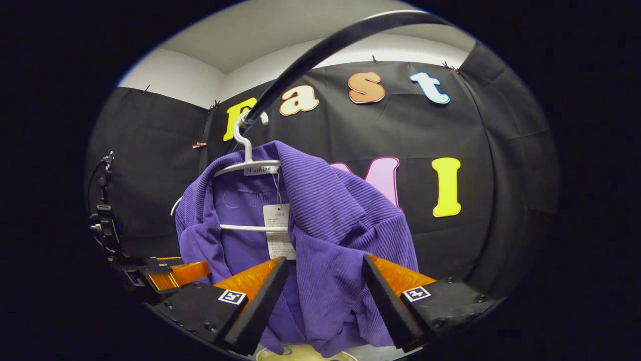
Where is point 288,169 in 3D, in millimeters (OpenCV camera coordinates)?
(-36, -19, 173)

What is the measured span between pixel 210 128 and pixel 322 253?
1.26 metres

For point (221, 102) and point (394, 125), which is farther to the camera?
point (221, 102)

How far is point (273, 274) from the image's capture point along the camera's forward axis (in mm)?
102

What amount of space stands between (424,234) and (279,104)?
3.380 ft

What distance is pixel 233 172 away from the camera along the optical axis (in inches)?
8.08

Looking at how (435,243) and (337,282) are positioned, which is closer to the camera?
(337,282)

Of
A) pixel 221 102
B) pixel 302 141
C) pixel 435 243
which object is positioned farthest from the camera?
pixel 221 102

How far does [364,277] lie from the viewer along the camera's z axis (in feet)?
0.41

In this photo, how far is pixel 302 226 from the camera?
0.16 meters

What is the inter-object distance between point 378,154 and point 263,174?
0.54m

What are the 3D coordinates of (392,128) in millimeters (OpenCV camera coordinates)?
(315, -283, 619)

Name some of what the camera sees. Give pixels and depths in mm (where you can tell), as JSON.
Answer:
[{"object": "white paper tag", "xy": [278, 221], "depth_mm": 202}, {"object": "rail", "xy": [320, 50]}]

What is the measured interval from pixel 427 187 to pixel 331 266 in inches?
22.94

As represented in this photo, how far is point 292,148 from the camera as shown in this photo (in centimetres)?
19.1

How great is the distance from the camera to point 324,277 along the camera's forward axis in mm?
145

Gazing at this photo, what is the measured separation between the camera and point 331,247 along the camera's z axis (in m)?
0.15

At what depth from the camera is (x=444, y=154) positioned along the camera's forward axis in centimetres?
53.2
